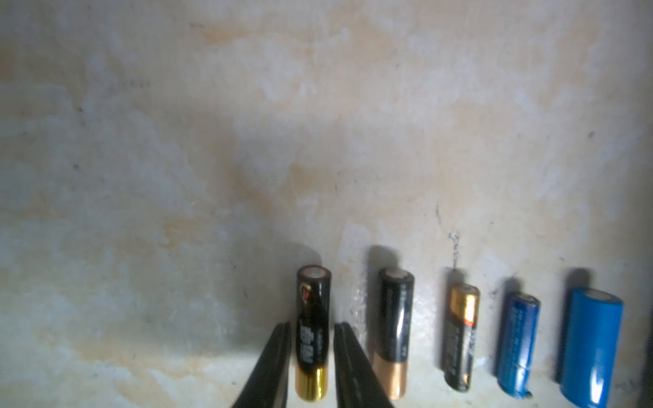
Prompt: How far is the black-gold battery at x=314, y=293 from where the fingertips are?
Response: 0.02 m

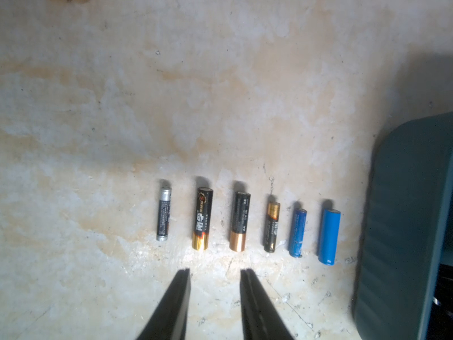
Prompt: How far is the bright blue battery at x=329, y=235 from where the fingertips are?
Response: 0.13 m

